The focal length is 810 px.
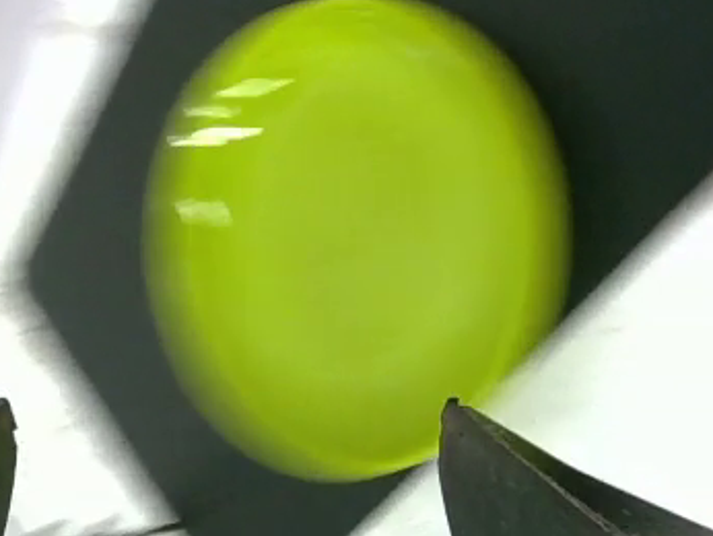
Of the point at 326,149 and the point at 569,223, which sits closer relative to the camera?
the point at 569,223

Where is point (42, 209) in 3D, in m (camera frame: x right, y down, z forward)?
(-0.149, -0.028, 0.369)

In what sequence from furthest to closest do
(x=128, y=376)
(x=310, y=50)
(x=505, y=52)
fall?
(x=128, y=376) > (x=310, y=50) > (x=505, y=52)

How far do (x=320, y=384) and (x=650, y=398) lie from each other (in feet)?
0.34

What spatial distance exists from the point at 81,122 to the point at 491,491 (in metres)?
0.28

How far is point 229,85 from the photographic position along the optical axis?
28.4cm

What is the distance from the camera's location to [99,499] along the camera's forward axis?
0.36 meters

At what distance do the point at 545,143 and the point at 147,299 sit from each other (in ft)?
0.58

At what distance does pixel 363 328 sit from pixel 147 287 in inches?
4.34

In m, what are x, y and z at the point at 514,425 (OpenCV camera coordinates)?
(0.047, 0.048, 0.250)

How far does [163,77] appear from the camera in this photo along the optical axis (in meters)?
0.32

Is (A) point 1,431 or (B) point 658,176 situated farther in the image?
(B) point 658,176

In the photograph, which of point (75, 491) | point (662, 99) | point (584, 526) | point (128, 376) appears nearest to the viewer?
point (584, 526)

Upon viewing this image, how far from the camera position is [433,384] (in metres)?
0.25

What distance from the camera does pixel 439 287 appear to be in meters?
0.25

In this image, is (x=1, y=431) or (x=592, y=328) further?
(x=592, y=328)

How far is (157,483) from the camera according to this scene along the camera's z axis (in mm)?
339

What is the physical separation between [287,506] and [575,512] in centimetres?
22.0

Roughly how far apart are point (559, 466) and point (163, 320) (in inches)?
9.47

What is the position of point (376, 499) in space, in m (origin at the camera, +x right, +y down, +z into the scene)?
(0.006, 0.080, 0.278)

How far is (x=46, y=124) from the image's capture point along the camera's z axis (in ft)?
1.19

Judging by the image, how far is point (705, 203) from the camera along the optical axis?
0.22 metres

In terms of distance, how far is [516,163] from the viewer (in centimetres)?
23.4
